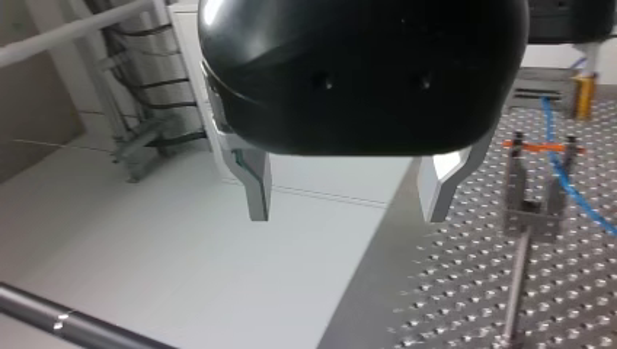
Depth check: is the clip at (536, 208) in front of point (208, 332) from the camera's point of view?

Yes

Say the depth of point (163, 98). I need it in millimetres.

2044 millimetres

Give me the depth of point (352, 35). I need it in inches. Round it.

3 inches

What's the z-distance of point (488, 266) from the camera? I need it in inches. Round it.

15 inches

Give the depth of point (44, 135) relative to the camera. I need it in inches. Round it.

96 inches

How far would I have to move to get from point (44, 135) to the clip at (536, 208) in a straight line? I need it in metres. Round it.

2.72 metres

